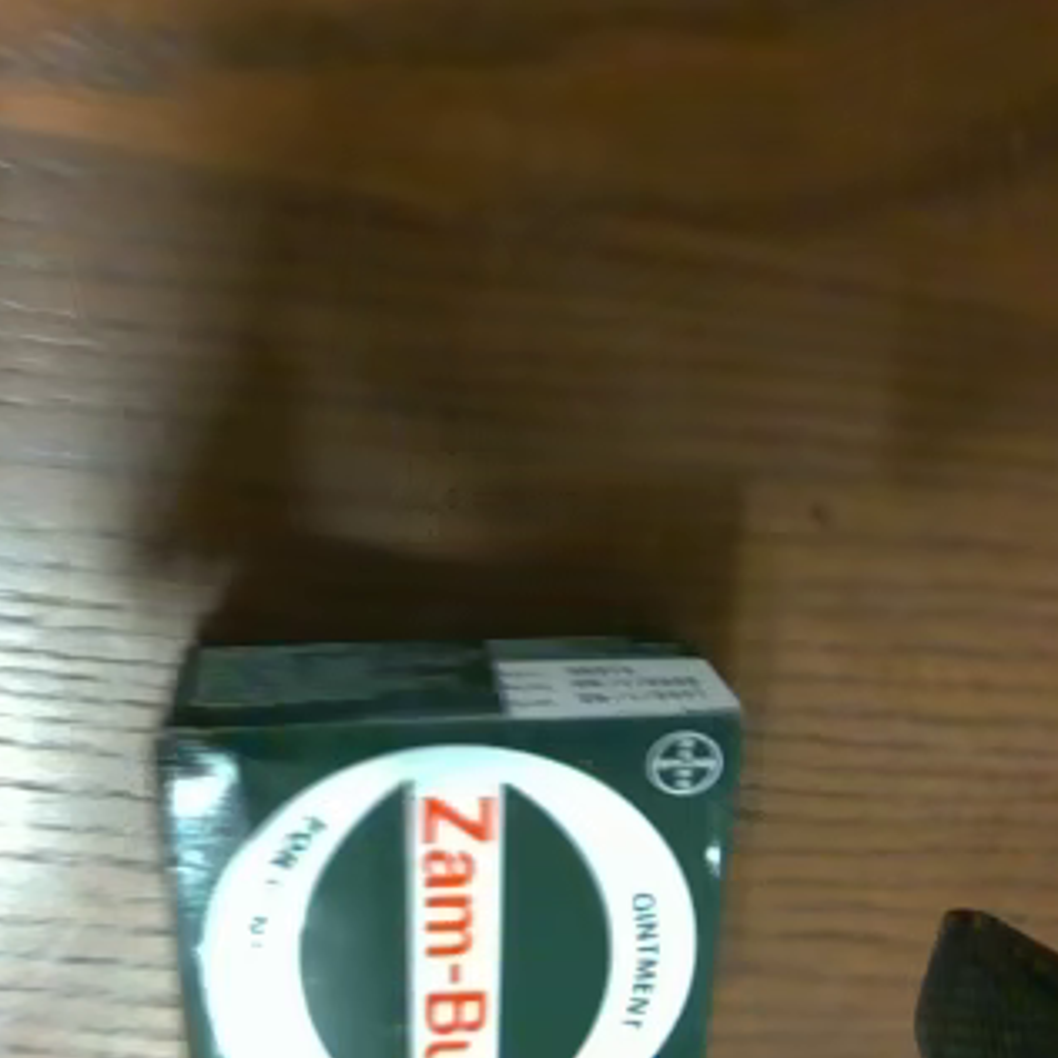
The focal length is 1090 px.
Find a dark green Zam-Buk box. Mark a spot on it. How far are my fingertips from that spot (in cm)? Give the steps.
Where the fingertips would meet: pixel (379, 994), depth: about 9.5 cm
Dark green Zam-Buk box: pixel (446, 801), depth: about 11.7 cm
Forward = object depth - fingertip depth = 11.7 - 9.5 = 2.2 cm
Right of the fingertips: about 0.7 cm
Down from the fingertips: about -1.3 cm
Total distance = sqrt(forward^2 + right^2 + down^2) = sqrt(2.2^2 + 0.7^2 + (-1.3)^2) = 2.6 cm
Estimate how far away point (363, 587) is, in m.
0.14
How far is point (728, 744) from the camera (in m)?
0.12
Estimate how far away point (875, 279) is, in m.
0.13
